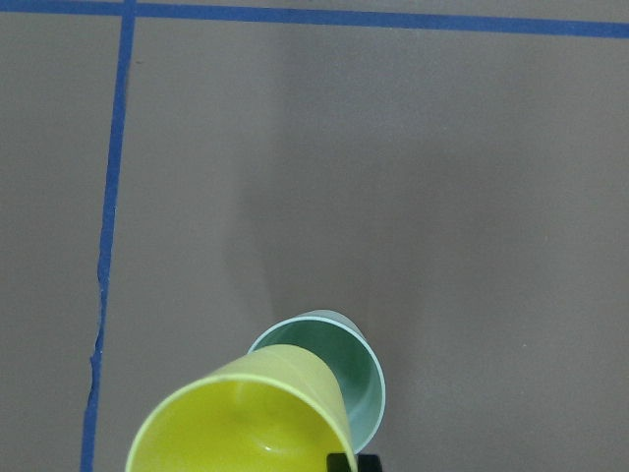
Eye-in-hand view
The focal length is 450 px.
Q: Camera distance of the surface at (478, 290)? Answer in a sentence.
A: The camera is 31.0 centimetres from the surface at (478, 290).
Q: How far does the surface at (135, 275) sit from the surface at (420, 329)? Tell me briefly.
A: Roughly 20.8 centimetres in a straight line.
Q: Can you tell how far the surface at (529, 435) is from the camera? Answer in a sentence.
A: Its depth is about 30.8 centimetres.
